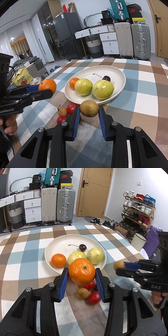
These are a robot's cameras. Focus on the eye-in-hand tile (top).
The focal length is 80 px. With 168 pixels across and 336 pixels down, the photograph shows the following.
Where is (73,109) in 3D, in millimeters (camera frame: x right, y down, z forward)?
(-25, 60, 180)

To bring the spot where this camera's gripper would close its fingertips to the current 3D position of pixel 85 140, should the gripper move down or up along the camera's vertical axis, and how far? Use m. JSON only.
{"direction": "down", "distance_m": 0.068}

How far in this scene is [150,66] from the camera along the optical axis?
0.259 m

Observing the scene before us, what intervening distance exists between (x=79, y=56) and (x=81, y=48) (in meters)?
0.207

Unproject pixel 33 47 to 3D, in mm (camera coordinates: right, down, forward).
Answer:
(-2232, -1650, 2726)

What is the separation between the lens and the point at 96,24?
5.261ft

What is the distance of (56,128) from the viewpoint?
0.227ft

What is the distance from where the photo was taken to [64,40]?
1.965 meters

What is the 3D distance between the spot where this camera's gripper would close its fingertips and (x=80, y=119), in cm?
6.8

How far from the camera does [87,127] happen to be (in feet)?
0.513

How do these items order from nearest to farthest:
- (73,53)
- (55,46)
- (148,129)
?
1. (148,129)
2. (73,53)
3. (55,46)

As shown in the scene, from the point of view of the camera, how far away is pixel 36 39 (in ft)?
8.772

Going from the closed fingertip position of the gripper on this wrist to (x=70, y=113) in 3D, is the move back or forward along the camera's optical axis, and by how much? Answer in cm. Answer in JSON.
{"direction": "forward", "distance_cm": 5.5}

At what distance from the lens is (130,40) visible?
1122 millimetres

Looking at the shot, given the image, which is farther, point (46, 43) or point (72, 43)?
point (46, 43)

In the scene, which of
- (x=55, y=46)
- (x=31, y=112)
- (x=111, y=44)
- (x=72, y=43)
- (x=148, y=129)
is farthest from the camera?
(x=55, y=46)

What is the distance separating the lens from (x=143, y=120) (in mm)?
119

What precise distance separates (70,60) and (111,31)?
4.839 ft

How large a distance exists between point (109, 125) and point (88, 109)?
42 mm

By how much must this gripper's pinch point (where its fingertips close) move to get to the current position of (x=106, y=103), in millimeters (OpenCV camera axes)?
(47, 5, 67)

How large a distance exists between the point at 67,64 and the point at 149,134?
578mm

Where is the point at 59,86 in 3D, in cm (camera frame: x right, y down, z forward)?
(-11.0, 1.0, 33.9)

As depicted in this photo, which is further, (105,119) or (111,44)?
(111,44)

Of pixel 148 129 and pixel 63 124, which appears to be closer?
pixel 63 124

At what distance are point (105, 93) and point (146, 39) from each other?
1.463m

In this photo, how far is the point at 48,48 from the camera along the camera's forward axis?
2685mm

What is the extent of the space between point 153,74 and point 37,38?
384.4cm
